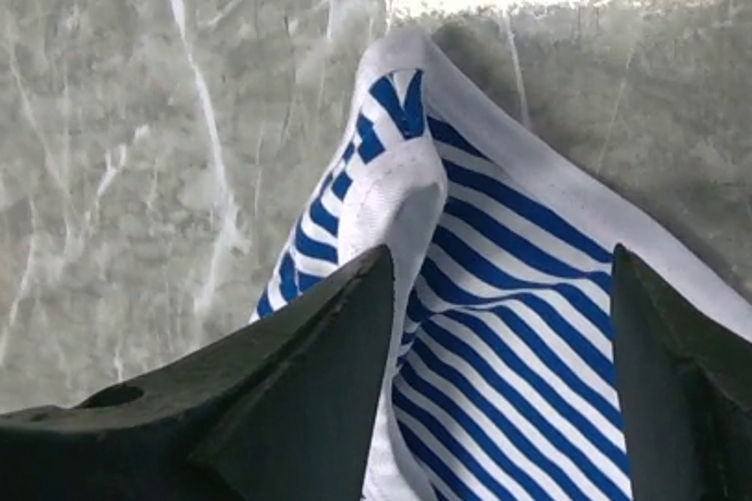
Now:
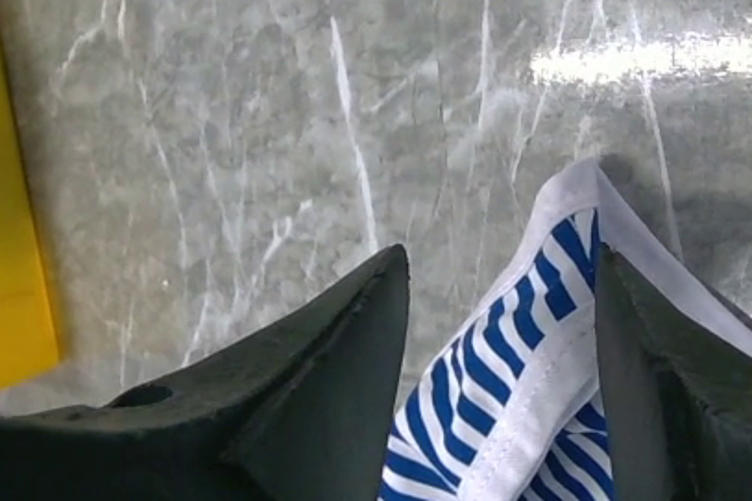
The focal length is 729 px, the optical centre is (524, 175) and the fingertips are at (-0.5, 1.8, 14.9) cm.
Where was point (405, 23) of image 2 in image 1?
out of view
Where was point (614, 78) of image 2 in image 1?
out of view
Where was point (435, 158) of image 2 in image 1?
[282, 73]
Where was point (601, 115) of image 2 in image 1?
[454, 22]
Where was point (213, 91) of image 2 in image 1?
[21, 8]
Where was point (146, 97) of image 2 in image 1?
out of view
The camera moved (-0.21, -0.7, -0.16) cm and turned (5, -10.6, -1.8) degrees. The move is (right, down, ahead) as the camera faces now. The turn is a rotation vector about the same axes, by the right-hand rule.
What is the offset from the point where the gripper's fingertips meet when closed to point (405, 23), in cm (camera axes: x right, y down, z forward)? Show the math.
Match in image 1: out of view, so can't triangulate
Depth ≈ 22.0 cm
Right of the camera = (x - centre x) × depth / focal length = (405 - 524) × 22.0 / 729 = -3.6 cm
Down from the camera = (y - centre y) × depth / focal length = (23 - 175) × 22.0 / 729 = -4.6 cm
Offset = (right, down, depth) - fingertips = (-3.6, -4.6, 22.0) - (-0.5, 1.8, 14.9) = (-3.1, -6.4, 7.1) cm
If I closed now, would that point be between the fingertips? no
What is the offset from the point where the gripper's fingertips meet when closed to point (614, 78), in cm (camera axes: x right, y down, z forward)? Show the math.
Match in image 1: out of view, so can't triangulate
Depth ≈ 18.2 cm
Right of the camera = (x - centre x) × depth / focal length = (614 - 524) × 18.2 / 729 = 2.2 cm
Down from the camera = (y - centre y) × depth / focal length = (78 - 175) × 18.2 / 729 = -2.4 cm
Offset = (right, down, depth) - fingertips = (2.2, -2.4, 18.2) - (-0.5, 1.8, 14.9) = (2.7, -4.2, 3.3) cm
If I closed now, would that point be between the fingertips? no
